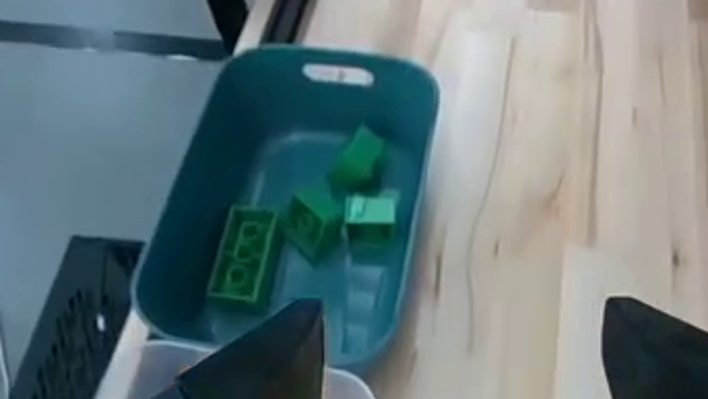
Q1. open gripper how much for the green block at (244, 263)?
A1. Probably around 0.039 meters.

